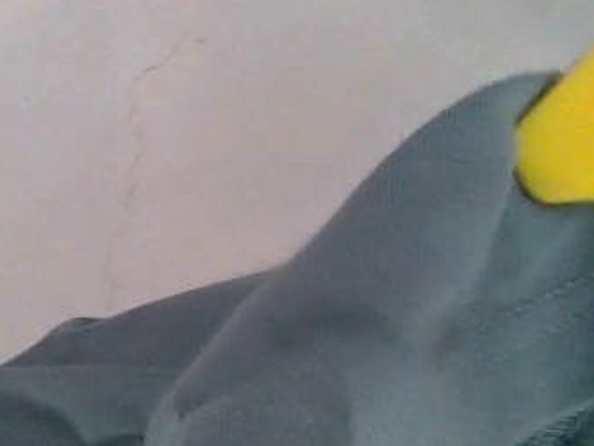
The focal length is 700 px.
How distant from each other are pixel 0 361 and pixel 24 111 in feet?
0.534

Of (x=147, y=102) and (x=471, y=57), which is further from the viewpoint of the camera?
(x=471, y=57)

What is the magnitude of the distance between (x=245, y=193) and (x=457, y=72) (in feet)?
0.582

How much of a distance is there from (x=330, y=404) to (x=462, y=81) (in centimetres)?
41.3

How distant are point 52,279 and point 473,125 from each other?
0.269 metres

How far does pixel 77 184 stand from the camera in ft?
1.260

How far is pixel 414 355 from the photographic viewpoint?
11.1 centimetres

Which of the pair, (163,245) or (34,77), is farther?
(34,77)

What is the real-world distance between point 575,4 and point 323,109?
22.3 centimetres

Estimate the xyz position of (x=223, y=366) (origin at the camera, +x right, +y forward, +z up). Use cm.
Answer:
(-1.1, 10.4, -2.2)

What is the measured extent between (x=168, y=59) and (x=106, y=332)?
21.3 centimetres

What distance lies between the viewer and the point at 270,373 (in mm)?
101

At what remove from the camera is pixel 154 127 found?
417 mm

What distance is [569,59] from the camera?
0.510 meters

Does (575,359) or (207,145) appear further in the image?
(207,145)

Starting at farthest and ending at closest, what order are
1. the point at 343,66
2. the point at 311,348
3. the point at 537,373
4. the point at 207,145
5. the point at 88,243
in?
the point at 343,66 → the point at 207,145 → the point at 88,243 → the point at 537,373 → the point at 311,348

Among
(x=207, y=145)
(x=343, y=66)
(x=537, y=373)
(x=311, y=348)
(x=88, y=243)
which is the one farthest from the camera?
(x=343, y=66)

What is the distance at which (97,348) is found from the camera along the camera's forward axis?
297 millimetres

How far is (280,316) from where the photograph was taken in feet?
0.362

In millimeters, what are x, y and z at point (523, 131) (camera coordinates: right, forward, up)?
(41, 137, 17)

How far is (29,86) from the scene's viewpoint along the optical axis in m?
0.419

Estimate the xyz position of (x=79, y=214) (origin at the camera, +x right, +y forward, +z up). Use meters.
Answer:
(-0.119, 0.373, 0.005)

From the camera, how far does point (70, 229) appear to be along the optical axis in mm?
367
